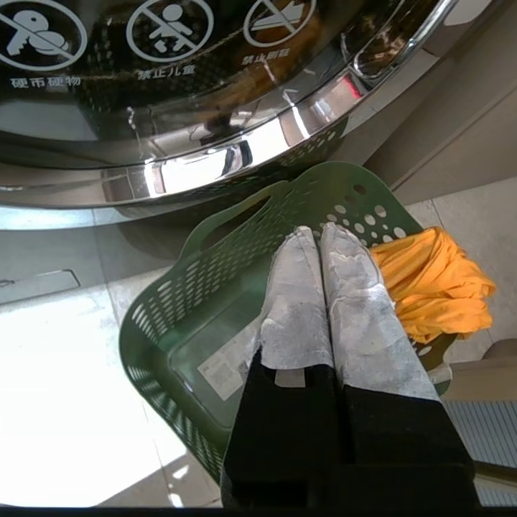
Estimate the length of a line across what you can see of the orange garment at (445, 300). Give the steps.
Actual span ≈ 13.6 cm
Opposite edges: (418, 234), (461, 338)
Span in pixels = √((461 − 418)² + (338 − 234)²) = 113 px
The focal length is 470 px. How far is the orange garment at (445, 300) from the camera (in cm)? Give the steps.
Distance from the camera = focal length × actual span / span in pixels = 470 × 13.6 / 113 = 56.6 cm
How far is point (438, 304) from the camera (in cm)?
57.3
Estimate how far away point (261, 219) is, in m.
0.59
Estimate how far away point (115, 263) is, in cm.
65.8
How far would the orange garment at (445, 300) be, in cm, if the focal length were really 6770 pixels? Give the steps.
Distance from the camera = focal length × actual span / span in pixels = 6770 × 13.6 / 113 = 814.8 cm
